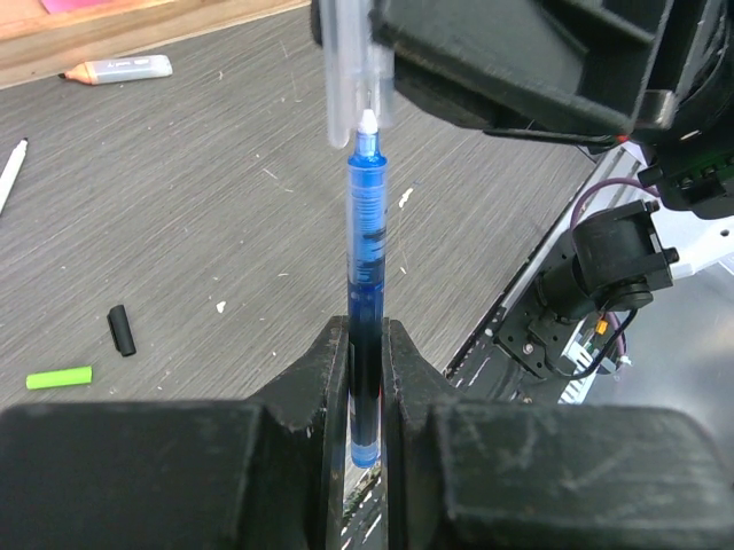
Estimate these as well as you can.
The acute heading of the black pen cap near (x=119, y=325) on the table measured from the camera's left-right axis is 65 degrees.
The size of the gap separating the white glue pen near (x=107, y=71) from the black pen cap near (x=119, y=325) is 23.6 centimeters.
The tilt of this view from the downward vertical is 29 degrees.
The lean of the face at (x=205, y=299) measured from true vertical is 90 degrees.
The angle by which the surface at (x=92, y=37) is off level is 86 degrees.
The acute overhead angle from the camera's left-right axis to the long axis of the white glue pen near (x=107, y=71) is 27 degrees.
